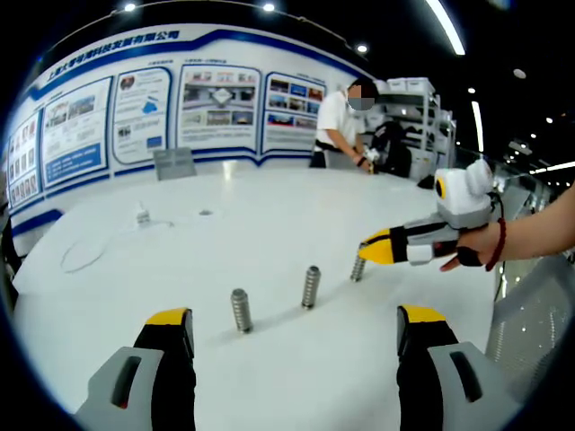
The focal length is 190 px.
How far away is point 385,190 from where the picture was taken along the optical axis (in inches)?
34.66

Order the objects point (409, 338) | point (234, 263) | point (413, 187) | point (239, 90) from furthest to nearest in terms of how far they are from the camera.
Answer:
1. point (239, 90)
2. point (413, 187)
3. point (234, 263)
4. point (409, 338)

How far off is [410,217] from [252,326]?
0.565 metres

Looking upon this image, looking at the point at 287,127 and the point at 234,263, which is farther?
the point at 287,127

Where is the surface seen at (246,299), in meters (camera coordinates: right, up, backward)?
(-0.041, -0.071, -0.157)

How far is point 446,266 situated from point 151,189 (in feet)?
3.202

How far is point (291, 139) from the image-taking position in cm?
239.6

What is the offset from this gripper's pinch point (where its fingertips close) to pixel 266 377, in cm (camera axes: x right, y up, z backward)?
(-2.7, -8.2, -1.1)

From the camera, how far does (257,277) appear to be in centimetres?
25.9

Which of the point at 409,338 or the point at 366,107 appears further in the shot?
the point at 366,107

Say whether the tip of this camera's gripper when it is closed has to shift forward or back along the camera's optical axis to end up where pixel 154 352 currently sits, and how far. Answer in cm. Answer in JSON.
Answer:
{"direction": "back", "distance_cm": 6.5}

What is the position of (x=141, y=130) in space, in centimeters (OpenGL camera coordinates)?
(-156.6, 93.3, -135.2)

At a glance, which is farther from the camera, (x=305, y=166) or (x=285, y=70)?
(x=305, y=166)

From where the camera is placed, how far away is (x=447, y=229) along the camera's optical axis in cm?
16.9

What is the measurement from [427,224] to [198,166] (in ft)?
7.175

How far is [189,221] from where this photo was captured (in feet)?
1.336

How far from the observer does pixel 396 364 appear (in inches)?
5.16

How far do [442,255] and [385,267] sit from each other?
12.9cm

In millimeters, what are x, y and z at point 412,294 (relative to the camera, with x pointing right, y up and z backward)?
(178, -111, -226)

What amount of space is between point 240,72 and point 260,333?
7.905ft

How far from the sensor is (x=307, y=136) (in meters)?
2.504

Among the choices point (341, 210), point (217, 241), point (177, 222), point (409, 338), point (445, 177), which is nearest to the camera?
point (409, 338)

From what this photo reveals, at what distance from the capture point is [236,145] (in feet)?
6.726

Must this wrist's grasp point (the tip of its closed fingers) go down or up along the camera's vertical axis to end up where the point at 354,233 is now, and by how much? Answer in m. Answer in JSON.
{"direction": "up", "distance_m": 0.031}

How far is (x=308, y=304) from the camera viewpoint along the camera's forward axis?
0.208 meters

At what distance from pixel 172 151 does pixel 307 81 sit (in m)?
1.952

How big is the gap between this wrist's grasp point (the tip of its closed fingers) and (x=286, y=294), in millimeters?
123
